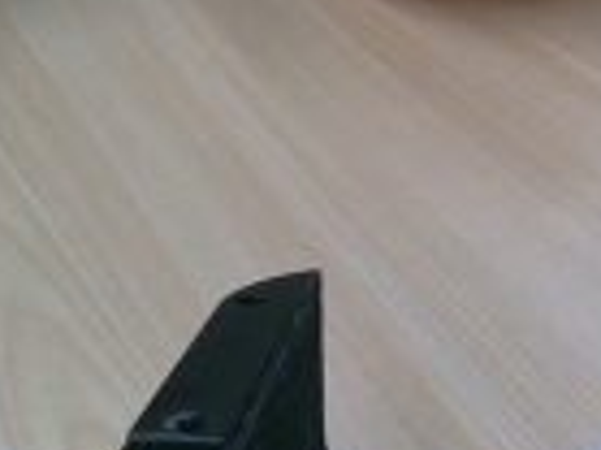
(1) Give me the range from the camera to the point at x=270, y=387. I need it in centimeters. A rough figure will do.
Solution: That's 8 centimetres.
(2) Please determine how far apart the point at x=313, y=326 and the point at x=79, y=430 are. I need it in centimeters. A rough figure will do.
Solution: My estimate is 12 centimetres.
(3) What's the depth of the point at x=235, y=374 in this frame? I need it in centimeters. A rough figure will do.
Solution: 8 centimetres, roughly.
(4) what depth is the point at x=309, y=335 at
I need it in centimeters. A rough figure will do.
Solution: Roughly 10 centimetres.
